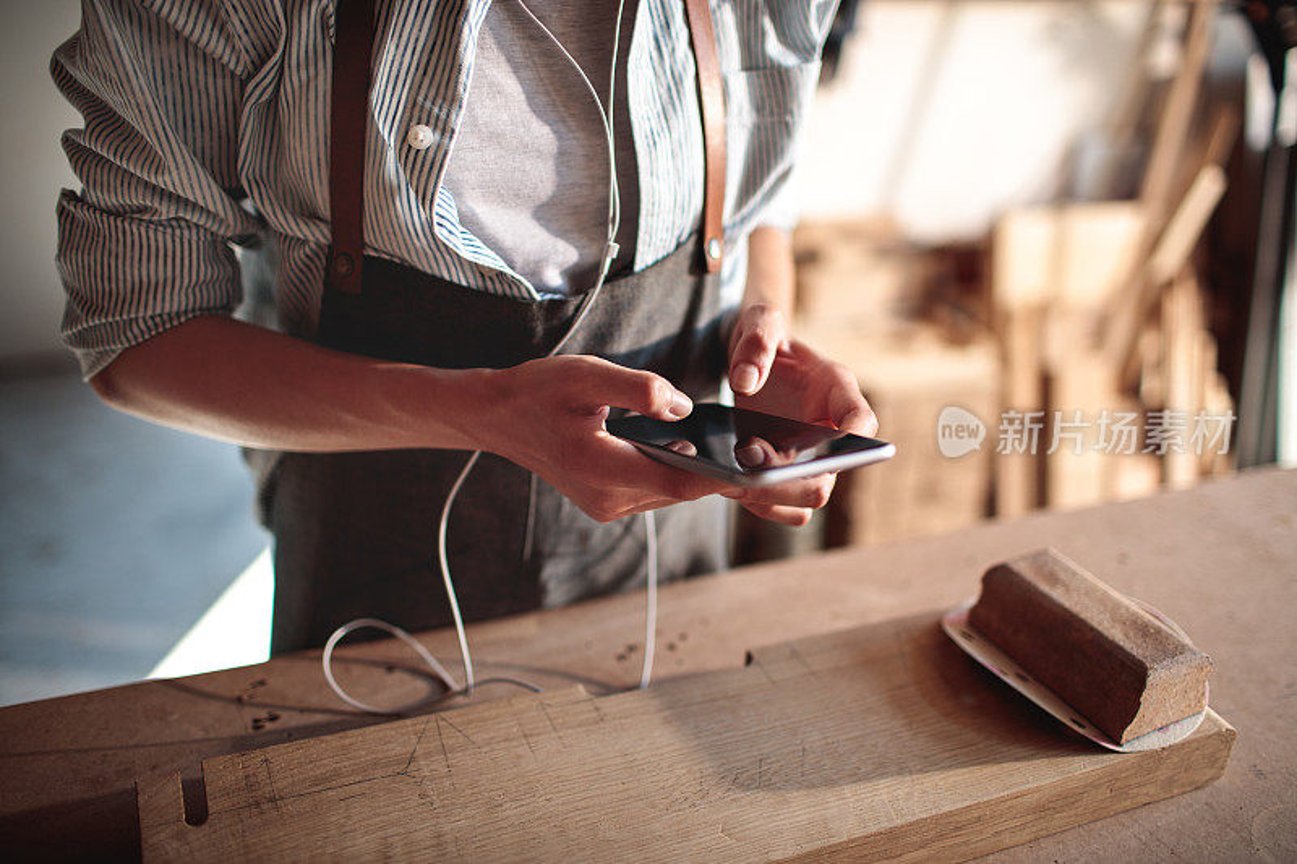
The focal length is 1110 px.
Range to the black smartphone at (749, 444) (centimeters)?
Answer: 52 cm
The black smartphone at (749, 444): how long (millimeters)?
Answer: 130 mm
